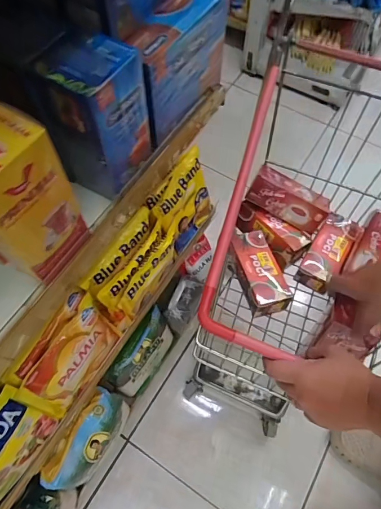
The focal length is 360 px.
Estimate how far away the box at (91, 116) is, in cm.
31.1
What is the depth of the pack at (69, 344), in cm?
46.9
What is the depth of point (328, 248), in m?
0.626
